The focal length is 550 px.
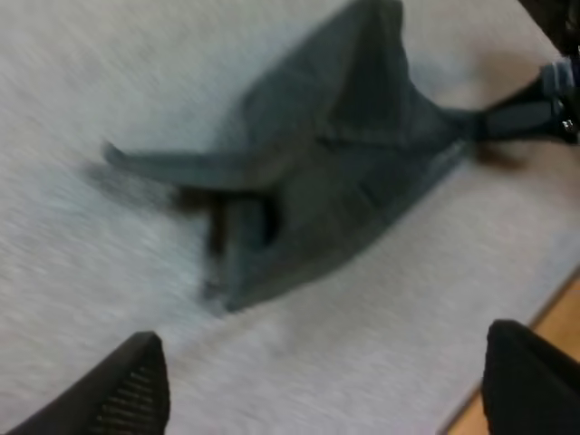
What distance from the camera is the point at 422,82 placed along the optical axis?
47.5 centimetres

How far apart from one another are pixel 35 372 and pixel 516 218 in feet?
1.225

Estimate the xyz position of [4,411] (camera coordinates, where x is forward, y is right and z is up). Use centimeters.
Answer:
(26.9, -14.4, -9.0)

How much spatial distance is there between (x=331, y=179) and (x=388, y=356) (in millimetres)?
127

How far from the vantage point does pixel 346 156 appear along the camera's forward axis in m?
0.401

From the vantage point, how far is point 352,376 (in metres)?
0.355

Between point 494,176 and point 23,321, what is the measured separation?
1.215ft

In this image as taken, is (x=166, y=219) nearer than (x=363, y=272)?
Yes

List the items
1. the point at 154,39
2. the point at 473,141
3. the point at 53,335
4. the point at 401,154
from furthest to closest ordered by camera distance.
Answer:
the point at 473,141
the point at 401,154
the point at 154,39
the point at 53,335

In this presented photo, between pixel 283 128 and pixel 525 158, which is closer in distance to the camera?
pixel 283 128

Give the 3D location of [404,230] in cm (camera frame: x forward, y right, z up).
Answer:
(41.3, 7.7, -0.2)

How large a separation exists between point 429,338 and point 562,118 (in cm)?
18.7

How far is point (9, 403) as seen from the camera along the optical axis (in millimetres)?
271

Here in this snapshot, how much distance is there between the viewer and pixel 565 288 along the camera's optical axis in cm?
46.3

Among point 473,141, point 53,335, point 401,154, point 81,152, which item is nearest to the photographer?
point 53,335

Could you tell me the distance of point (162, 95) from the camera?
14.59 inches

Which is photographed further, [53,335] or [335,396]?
[335,396]

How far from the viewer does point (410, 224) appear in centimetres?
41.7

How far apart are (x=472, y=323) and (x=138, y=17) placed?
32.4cm

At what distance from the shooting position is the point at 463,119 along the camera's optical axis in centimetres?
46.7

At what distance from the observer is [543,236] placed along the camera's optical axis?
0.472 m

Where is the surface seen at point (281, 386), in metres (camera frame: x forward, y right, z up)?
(0.333, -0.012, -0.096)

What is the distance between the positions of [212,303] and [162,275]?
0.111 feet
